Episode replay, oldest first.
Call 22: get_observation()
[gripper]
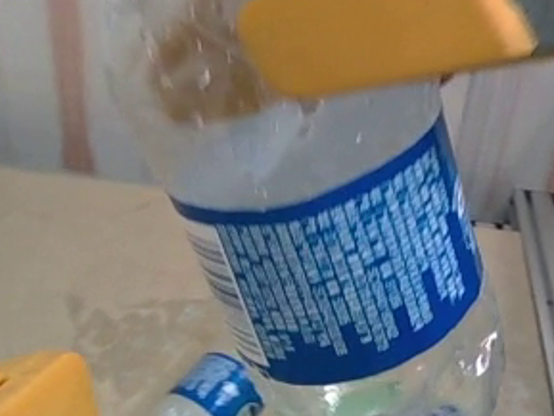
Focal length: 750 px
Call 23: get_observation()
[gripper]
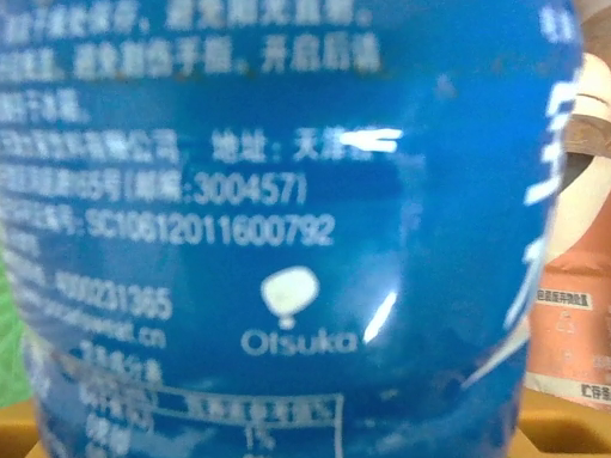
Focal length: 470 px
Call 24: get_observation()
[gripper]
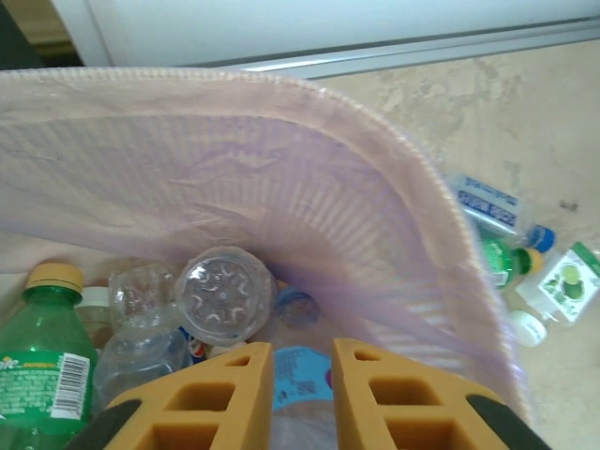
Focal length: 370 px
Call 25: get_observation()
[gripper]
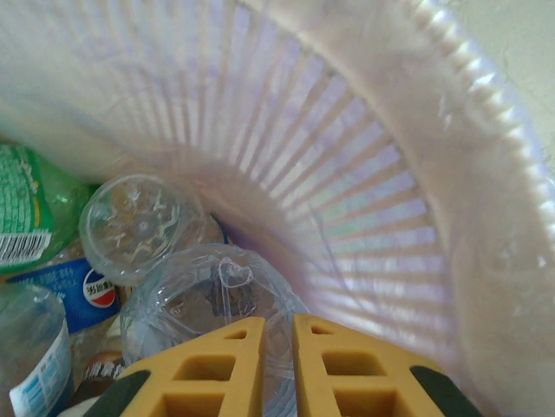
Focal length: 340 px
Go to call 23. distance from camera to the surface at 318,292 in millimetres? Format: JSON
{"value_mm": 52}
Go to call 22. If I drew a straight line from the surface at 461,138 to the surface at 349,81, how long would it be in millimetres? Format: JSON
{"value_mm": 677}
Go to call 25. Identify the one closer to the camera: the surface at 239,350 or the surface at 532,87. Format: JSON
{"value": "surface at 239,350"}
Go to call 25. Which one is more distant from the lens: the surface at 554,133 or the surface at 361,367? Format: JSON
{"value": "surface at 554,133"}
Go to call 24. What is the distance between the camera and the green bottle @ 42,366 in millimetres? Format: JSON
{"value_mm": 183}
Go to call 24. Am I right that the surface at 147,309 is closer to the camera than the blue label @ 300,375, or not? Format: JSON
{"value": false}
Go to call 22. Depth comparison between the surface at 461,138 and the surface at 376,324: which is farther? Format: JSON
{"value": "surface at 461,138"}
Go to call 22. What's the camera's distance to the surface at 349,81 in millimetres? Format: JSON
{"value_mm": 111}
